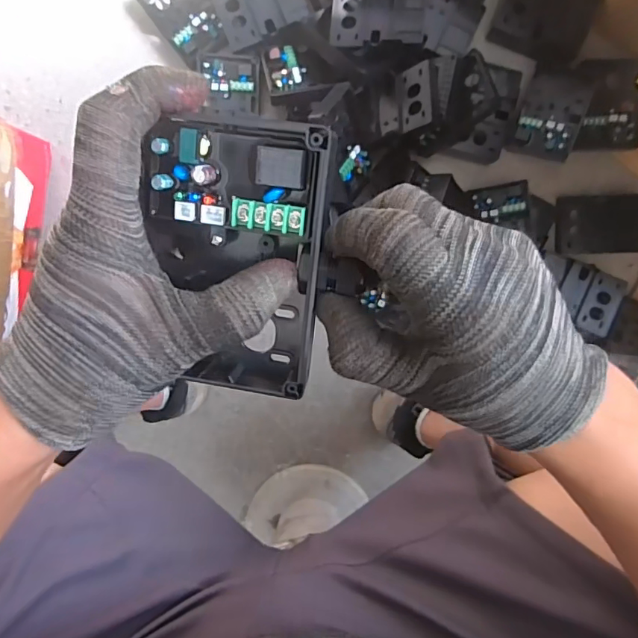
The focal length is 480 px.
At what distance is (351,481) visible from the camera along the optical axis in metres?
0.757

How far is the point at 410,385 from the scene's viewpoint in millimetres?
217

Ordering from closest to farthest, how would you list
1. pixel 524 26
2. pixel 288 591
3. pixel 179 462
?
1. pixel 288 591
2. pixel 524 26
3. pixel 179 462

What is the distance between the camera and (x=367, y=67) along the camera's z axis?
0.618 meters

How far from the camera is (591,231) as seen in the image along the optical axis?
0.703m

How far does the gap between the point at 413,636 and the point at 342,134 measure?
519 millimetres

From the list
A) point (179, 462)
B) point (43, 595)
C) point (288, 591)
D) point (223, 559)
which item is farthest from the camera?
point (179, 462)

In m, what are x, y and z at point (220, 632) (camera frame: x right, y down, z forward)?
(-0.072, 0.229, 0.370)

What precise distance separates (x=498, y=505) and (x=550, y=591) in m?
0.064

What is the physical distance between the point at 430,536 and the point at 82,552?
0.271 metres

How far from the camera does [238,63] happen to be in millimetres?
644

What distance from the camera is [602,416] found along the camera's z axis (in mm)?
232

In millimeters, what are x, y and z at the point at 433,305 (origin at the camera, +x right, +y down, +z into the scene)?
(44, -6, 184)

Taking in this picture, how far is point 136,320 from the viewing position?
0.194 m

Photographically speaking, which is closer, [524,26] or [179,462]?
[524,26]

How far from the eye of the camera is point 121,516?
399 mm

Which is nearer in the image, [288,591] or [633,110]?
[288,591]

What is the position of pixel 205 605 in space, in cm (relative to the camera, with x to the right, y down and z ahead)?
(-8.9, 22.3, 39.4)

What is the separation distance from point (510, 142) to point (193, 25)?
18.75 inches

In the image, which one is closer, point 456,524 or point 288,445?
point 456,524

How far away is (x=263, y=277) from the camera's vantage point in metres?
0.202

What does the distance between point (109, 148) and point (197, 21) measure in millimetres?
598

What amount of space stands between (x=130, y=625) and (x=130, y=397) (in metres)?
0.267
